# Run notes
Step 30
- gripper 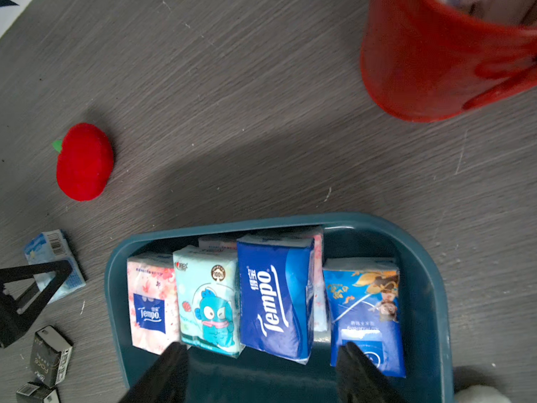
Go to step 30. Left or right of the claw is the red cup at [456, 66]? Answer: right
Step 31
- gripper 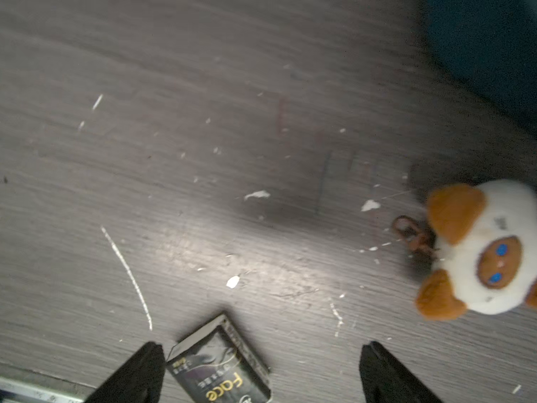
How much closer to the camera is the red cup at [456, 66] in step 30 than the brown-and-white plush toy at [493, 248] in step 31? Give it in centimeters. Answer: 3.1cm
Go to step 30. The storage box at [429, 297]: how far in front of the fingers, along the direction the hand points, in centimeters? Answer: 3.4cm
